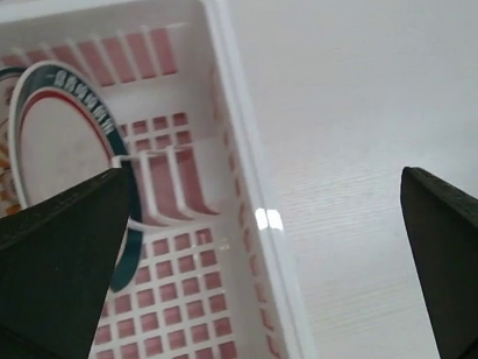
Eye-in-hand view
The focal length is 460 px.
**Question:** Does the plate @ column 65, row 139 appear on the left or right relative to the tool tip?
**Answer:** Left.

**Question:** Does the dish rack @ column 208, row 325 appear on the left or right relative to the tool tip?
**Answer:** Left.

**Question:** Advance the TCP 8 cm along its approach direction: would it remain short of the plate @ column 65, row 139?
**Answer:** Yes.

